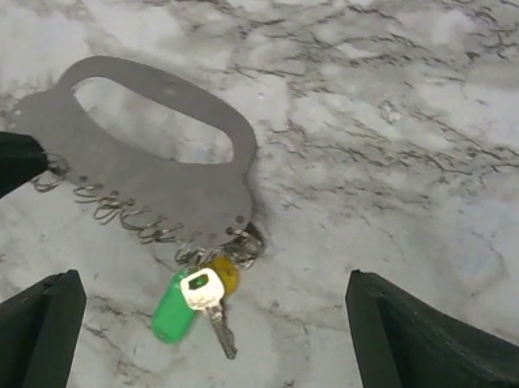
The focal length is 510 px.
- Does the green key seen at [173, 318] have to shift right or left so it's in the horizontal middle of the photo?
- Right.
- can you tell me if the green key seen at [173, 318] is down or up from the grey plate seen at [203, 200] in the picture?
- Down.
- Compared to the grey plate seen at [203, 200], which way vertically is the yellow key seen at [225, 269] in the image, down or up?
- Down.
